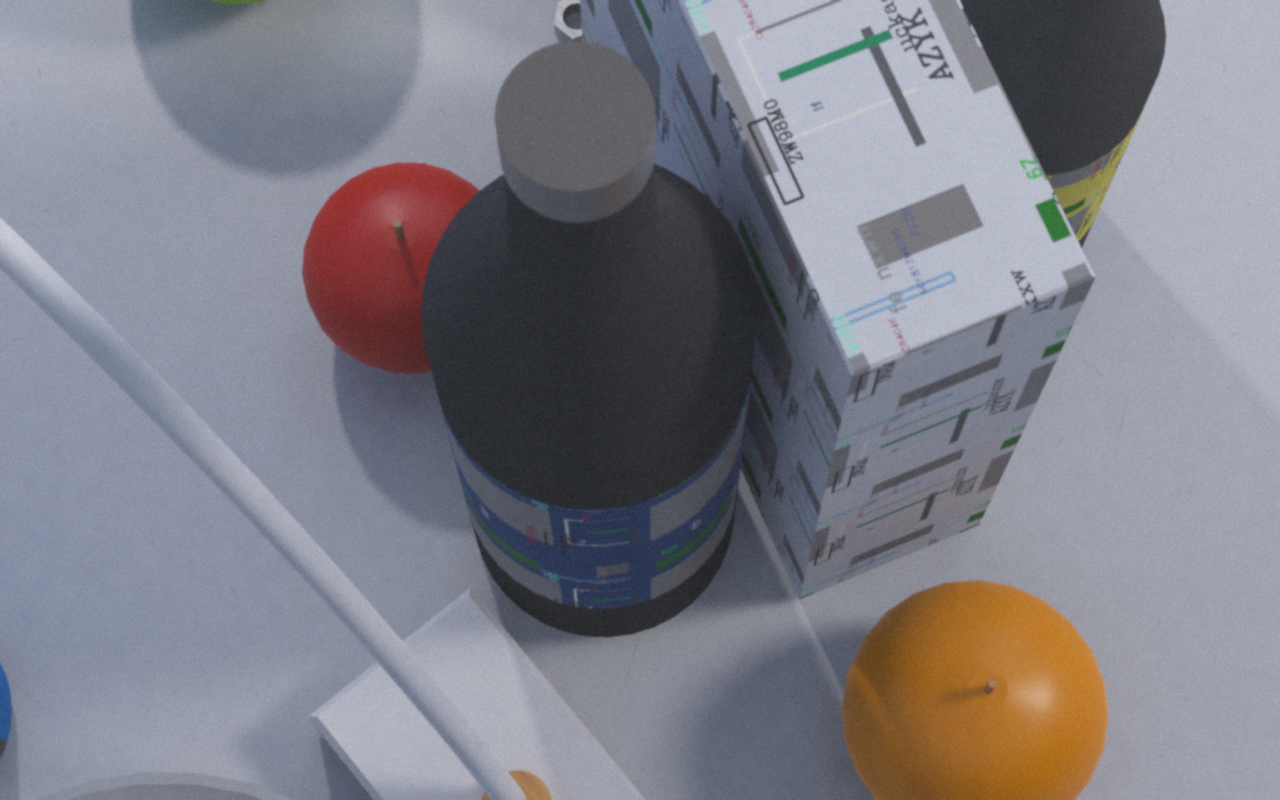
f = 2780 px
Is distance camera to the bottle located at (592,354) smaller than 0.2 m? (Y/N) Answer: N
Is distance camera to the box located at (865,256) smaller than 0.42 m? (Y/N) Answer: N
Is distance camera to the point at (941,27) smaller than 0.3 m? (Y/N) Answer: N
Is distance camera to the point at (861,63) smaller than 0.5 m? (Y/N) Answer: N
Is distance camera to the point at (514,175) smaller than 0.2 m? (Y/N) Answer: N
Is distance camera to the point at (977,406) smaller than 1 m? (Y/N) Answer: Y
